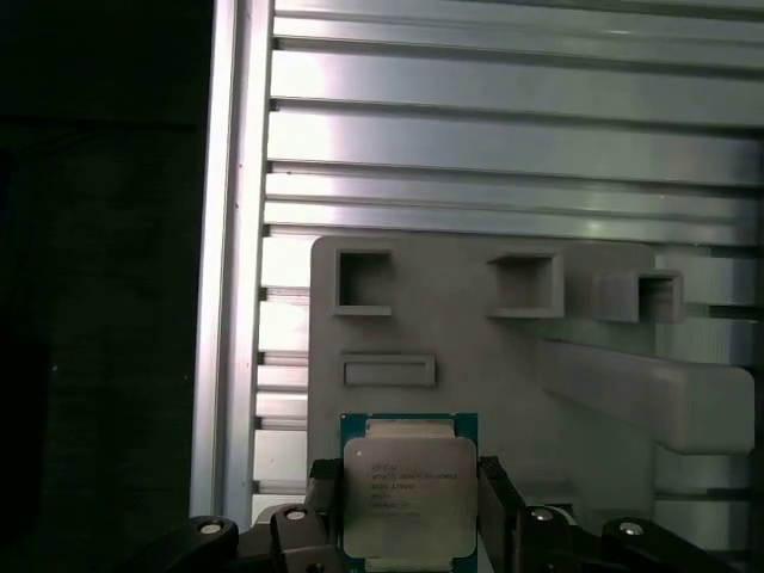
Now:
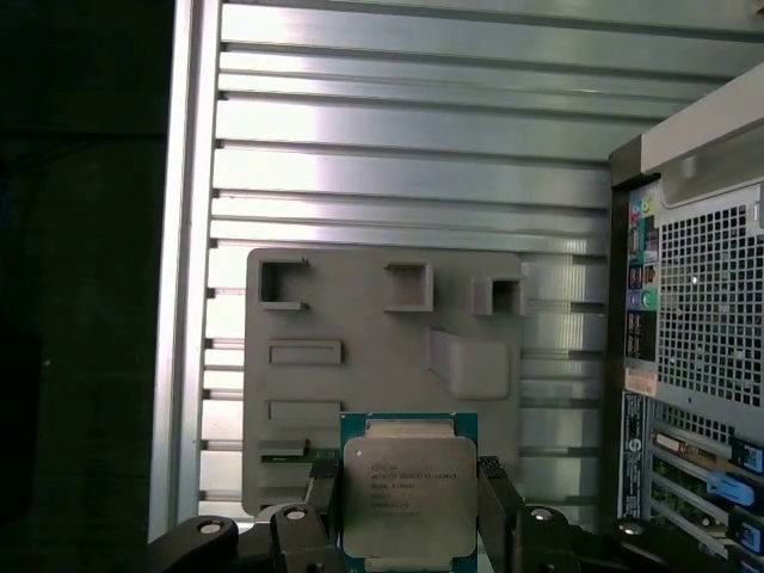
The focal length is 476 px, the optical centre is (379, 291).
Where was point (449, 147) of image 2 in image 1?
[563, 110]
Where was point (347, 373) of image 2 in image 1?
[442, 396]
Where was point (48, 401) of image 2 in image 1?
[55, 409]
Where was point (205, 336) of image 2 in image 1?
[258, 347]
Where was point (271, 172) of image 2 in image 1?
[340, 141]
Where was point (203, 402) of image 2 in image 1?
[255, 433]
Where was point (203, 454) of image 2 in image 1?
[256, 498]
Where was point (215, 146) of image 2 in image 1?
[269, 107]
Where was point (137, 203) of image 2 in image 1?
[150, 197]
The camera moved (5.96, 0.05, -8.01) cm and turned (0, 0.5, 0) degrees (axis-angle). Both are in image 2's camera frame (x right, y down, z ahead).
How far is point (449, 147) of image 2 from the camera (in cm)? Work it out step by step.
In image 1: (563, 110)
Lens distortion: small
Corrected for the turn = (563, 110) rotated by (0, -0.5, 0) degrees = (558, 111)
Parallax in x = 558 - 449 = 109 px
Pixels from centre = 558 - 379 = 179 px
Depth = (focal length * move right - pixels from centre * move ahead) / parallax = (476 * 5.96 - 179 * (-8.01)) / 109 = (2836.96 - (-1433.79)) / 109 = 4270.75 / 109 = 39.2 cm
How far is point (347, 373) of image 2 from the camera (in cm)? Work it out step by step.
In image 1: (442, 396)
Lens distortion: small
Corrected for the turn = (442, 396) rotated by (0, -0.5, 0) degrees = (438, 396)
Parallax in x = 438 - 347 = 91 px
Pixels from centre = 438 - 379 = 59 px
Depth = (focal length * move right - pixels from centre * move ahead) / parallax = (476 * 5.96 - 59 * (-8.01)) / 91 = (2836.96 - (-472.59)) / 91 = 3309.55 / 91 = 36.4 cm
